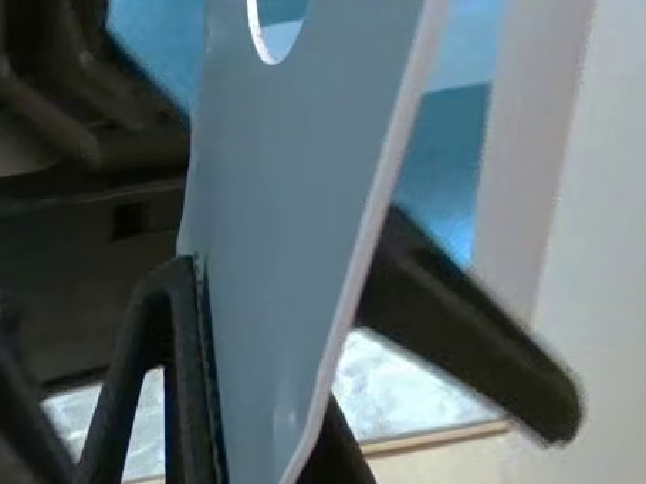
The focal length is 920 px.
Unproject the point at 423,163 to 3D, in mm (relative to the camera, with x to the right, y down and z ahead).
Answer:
(170, -136, 1756)

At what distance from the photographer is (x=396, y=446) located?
4.145ft

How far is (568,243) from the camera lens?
0.924 m

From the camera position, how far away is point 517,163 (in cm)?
113.7

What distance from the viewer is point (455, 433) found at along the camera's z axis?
1.278 metres

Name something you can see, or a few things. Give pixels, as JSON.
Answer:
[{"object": "blue card", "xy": [311, 182]}]

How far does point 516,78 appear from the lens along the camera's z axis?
111.3cm

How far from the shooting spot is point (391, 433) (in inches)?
50.32

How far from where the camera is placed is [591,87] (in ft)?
2.857

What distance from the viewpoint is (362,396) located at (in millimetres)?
1344

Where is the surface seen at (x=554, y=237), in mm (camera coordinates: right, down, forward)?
(222, -1, 986)
